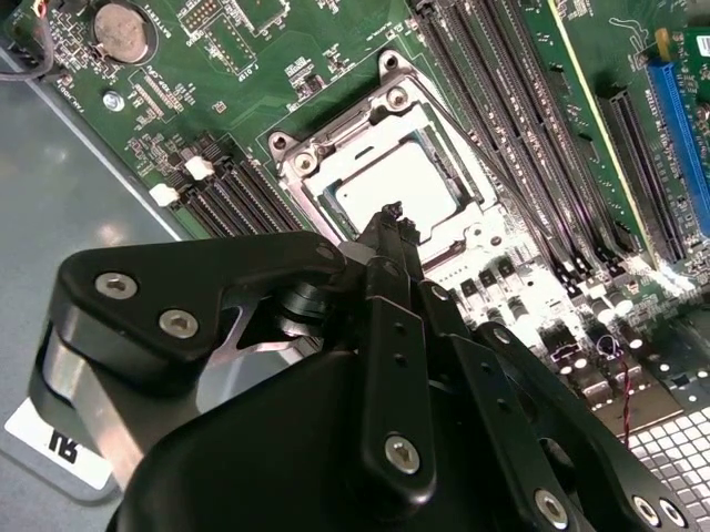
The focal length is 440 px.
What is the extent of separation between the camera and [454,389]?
90 millimetres

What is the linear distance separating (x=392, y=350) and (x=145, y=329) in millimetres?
44

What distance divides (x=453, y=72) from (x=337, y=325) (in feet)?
0.383

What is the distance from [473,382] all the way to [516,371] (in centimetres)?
2.6

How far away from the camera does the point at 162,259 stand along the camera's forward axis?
8.4cm

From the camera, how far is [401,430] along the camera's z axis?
6.7 centimetres

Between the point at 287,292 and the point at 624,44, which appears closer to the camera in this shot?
the point at 287,292

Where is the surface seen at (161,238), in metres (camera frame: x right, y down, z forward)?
(-0.088, -0.011, 0.201)

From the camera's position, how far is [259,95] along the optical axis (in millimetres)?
178

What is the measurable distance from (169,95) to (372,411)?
16.4 centimetres

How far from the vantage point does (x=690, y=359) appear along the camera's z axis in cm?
22.4

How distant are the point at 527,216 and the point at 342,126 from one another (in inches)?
3.66

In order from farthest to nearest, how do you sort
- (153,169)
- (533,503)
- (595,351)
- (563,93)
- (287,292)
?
(595,351), (153,169), (563,93), (287,292), (533,503)

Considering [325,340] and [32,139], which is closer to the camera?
[325,340]

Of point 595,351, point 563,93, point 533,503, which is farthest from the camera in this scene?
point 595,351

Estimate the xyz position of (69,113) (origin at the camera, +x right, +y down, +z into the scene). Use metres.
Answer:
(-0.118, -0.063, 0.181)

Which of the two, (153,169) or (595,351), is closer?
(153,169)

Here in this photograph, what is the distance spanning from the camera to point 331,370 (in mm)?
83

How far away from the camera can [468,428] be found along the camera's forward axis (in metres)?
0.081

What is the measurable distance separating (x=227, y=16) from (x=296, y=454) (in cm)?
16.3

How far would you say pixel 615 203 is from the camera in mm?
182

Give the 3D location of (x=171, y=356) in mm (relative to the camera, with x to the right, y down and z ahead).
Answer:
(-28, 14, 68)

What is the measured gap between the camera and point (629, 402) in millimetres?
230
